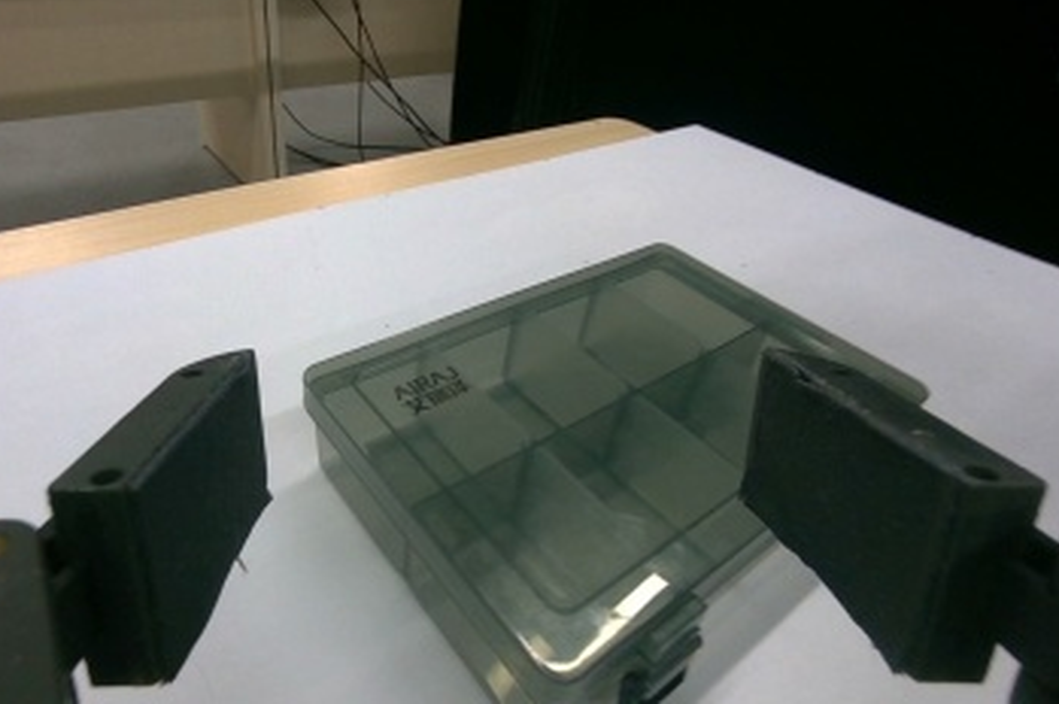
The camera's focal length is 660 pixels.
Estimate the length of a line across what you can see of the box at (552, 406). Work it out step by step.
True span: about 13.4 cm
Opposite edges: (450, 318), (739, 569)
Span in pixels = sqrt((739 - 450)^2 + (569 - 318)^2) = 383 px
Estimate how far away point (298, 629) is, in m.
0.201
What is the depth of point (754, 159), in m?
0.564
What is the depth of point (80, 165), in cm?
187.1
